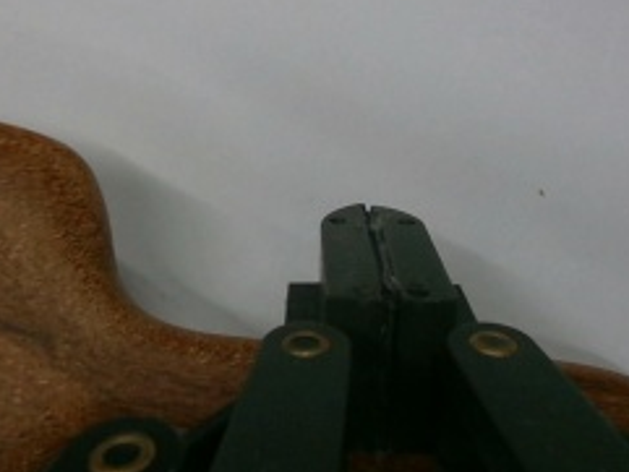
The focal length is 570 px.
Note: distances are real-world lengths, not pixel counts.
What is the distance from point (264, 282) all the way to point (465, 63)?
0.250 feet

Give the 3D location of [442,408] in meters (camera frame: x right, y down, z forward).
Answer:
(0.017, 0.022, 0.074)

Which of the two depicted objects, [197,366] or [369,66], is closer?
[197,366]

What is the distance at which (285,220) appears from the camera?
5.28 inches

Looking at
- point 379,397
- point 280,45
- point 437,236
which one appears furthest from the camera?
point 280,45

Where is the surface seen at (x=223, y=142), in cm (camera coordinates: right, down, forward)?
(-2.3, -2.4, 14.2)

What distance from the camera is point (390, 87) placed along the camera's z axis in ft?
0.472

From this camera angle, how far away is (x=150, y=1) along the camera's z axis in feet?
0.521

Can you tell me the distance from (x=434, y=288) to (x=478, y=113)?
0.252ft

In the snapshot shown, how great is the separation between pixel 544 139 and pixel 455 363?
0.087m

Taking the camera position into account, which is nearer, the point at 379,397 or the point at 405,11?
the point at 379,397

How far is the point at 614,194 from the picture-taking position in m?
0.130

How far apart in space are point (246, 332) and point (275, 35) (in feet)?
0.263

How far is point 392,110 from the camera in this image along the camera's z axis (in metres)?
0.141

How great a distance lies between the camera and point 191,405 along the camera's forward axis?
0.085m

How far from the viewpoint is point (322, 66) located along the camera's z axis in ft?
0.484

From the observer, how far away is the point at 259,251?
0.434ft

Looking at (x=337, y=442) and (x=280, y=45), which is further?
(x=280, y=45)

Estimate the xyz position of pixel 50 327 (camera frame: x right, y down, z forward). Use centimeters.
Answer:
(-3.9, 1.4, 8.6)

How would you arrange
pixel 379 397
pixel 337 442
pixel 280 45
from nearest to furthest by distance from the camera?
pixel 337 442 → pixel 379 397 → pixel 280 45

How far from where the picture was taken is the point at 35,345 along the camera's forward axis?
0.085 m

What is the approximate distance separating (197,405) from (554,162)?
0.099m

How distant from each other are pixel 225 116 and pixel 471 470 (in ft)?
0.347
